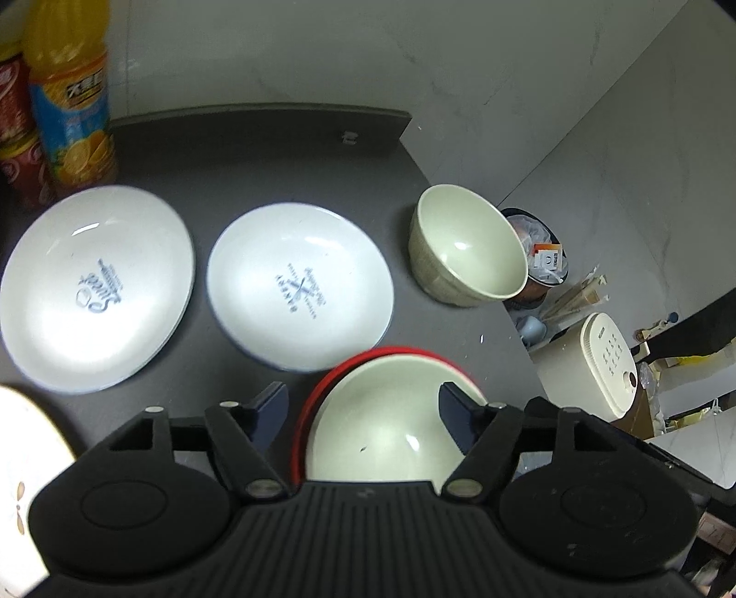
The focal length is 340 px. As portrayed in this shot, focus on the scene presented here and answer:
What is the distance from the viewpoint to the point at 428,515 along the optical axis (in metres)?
0.05

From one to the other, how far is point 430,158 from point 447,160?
52 millimetres

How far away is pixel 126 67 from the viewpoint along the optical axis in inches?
8.55

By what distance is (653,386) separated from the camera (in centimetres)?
106.6

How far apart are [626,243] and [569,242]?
0.17 metres

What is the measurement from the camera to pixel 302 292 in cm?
30.9

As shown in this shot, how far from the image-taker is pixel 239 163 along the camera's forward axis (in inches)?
14.09

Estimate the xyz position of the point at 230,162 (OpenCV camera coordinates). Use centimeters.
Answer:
(-15.9, -16.9, 35.3)

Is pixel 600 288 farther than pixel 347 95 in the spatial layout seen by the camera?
Yes

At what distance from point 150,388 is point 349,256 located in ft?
0.72

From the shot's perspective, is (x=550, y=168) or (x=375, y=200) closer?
(x=375, y=200)

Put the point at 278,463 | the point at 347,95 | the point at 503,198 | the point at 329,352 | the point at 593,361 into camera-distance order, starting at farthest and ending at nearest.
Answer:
the point at 503,198, the point at 593,361, the point at 347,95, the point at 329,352, the point at 278,463

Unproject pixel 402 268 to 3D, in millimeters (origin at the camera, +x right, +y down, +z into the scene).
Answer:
(40, -42, 377)

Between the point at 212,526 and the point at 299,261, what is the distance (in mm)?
290

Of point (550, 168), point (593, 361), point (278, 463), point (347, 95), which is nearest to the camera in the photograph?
point (278, 463)

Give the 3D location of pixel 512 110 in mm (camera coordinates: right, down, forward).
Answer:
(288, -388, 550)

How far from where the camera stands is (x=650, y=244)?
1.965 ft

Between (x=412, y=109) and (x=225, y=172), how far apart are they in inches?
12.15

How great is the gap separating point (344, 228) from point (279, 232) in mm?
64

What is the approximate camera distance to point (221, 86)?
0.30m

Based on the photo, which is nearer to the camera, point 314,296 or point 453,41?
point 314,296

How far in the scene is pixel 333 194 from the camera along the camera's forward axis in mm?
390

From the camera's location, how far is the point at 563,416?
84mm
